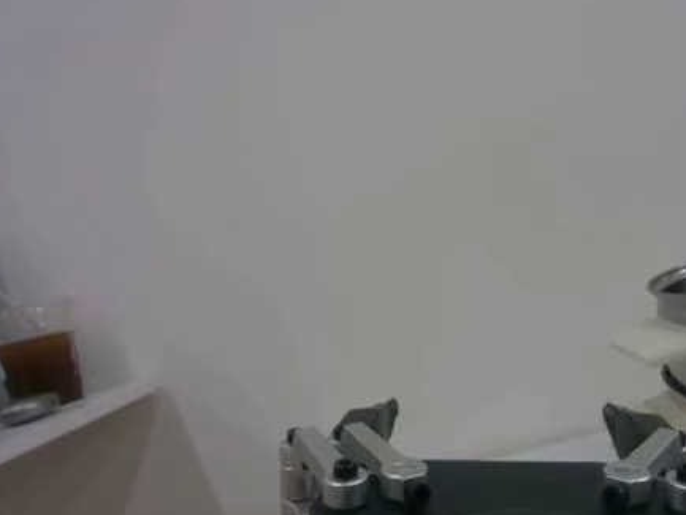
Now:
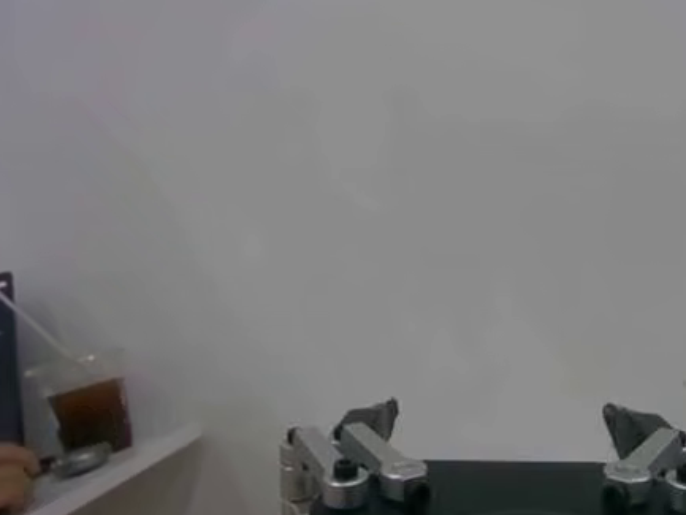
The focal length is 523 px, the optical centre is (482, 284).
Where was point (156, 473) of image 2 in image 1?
[107, 426]
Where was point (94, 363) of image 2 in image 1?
[42, 314]
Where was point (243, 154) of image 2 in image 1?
[200, 109]
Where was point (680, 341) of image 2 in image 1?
[626, 312]
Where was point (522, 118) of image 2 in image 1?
[482, 87]
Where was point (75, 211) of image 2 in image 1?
[22, 159]
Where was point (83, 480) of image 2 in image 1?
[27, 429]
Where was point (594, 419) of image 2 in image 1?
[541, 384]
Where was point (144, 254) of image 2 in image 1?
[97, 206]
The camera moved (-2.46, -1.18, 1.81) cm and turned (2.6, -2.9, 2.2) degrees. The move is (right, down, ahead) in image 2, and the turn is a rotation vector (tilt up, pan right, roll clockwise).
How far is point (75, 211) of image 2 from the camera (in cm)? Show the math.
Match in image 1: (22, 159)
Lens distortion: small
With the camera's turn undone = (22, 159) rotated by (-2.6, 2.9, -2.2) degrees = (67, 205)
Shift in x = 67 - 75 = -8 px, too small to triangulate
Depth by eye ≈ 67.9 cm
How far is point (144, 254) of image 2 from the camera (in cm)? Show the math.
Match in image 1: (97, 206)
Lens distortion: small
With the camera's turn undone = (97, 206) rotated by (-2.6, 2.9, -2.2) degrees = (136, 246)
Shift in x = 136 - 144 = -8 px, too small to triangulate
Depth by eye ≈ 68.0 cm
